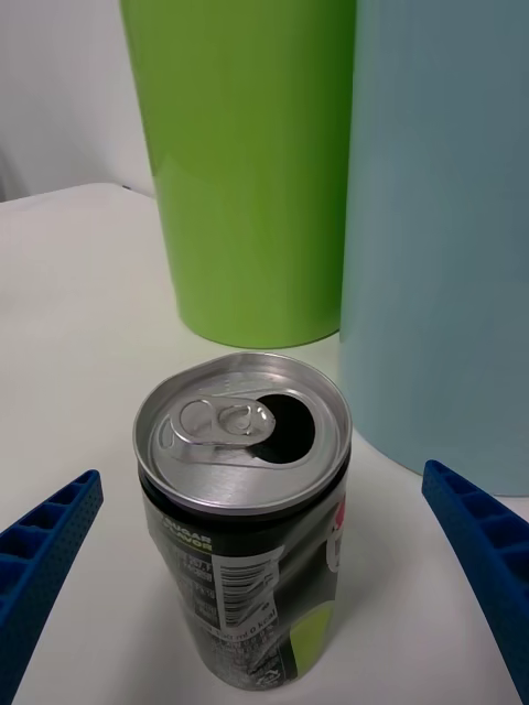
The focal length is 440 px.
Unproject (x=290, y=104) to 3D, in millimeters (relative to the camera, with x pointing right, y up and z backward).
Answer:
(15, 128, -218)

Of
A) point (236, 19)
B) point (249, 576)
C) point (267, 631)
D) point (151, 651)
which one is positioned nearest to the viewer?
point (249, 576)

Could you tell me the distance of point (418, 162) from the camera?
145 millimetres

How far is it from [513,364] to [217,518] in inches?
5.09

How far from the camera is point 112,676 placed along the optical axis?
0.150 metres

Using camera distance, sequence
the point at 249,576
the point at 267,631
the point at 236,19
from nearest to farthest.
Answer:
1. the point at 249,576
2. the point at 267,631
3. the point at 236,19

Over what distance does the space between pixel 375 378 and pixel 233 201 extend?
0.129 metres

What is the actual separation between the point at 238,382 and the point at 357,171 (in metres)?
0.111

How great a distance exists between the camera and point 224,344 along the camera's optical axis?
314mm

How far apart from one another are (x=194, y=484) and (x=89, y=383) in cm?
21.8

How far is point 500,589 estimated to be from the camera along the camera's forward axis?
0.094 meters

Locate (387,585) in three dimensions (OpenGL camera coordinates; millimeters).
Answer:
(51, -92, -171)

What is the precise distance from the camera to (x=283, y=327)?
0.984 ft

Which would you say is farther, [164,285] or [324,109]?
[164,285]

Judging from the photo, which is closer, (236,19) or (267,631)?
(267,631)

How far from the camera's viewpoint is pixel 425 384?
0.612ft

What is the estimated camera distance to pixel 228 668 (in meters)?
0.134

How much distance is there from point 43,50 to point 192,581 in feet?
2.889

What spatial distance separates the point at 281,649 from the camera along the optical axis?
0.129 m

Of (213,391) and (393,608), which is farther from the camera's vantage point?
(393,608)

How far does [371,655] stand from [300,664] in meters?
0.028

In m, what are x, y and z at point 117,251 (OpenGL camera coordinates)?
(-0.157, 0.115, -0.475)

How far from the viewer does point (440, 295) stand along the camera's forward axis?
0.162m
